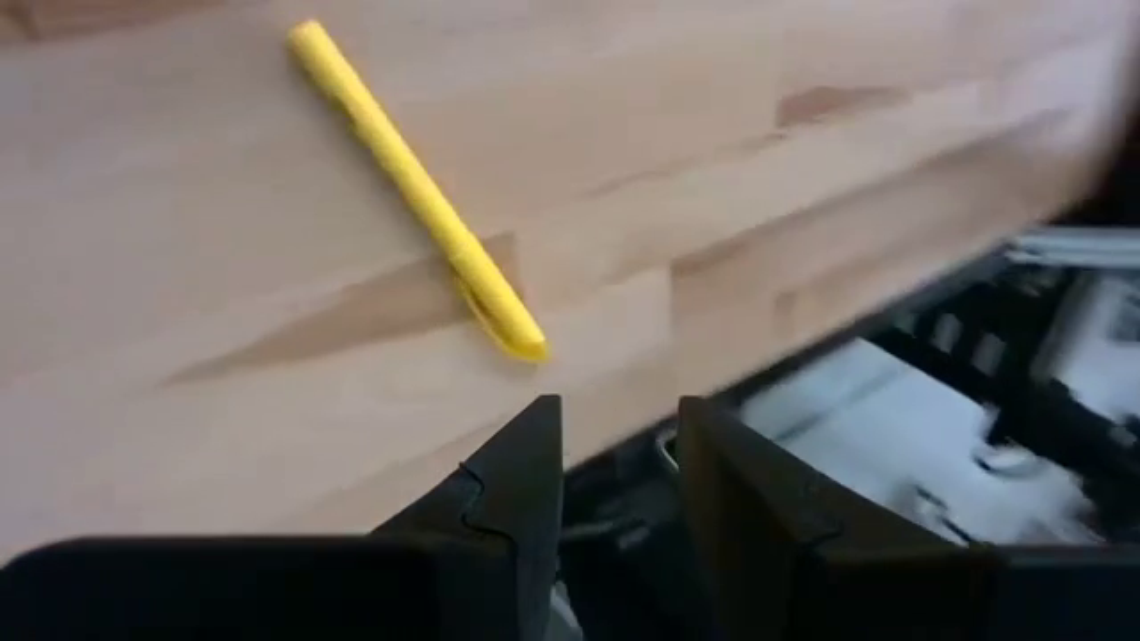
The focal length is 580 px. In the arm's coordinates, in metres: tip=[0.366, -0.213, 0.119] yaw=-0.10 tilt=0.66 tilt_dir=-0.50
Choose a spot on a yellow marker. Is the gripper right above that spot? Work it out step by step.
Yellow marker: at (414, 184)
Spot straight below the gripper: (397, 224)
Gap right in the picture: about 0.006 m
Gap up in the picture: about 0.014 m
Picture right, in the arm's axes = (cos(yaw), sin(yaw)) = (cos(-0.10), sin(-0.10)) = (0.995, -0.100)
Picture up, in the arm's axes = (-sin(yaw), cos(yaw)) = (0.100, 0.995)
Move = gap right * picture right + gap up * picture up = 0.006 * (0.995, -0.100) + 0.014 * (0.100, 0.995) = (0.007, 0.013) m
Goal = tip + move = (0.366, -0.213) + (0.007, 0.013) = (0.373, -0.200) m
Distance to move = sqrt(0.007^2 + 0.013^2) = 0.015 m
Lined up (within 0.02 m)? 0.015 < 0.02, so yes
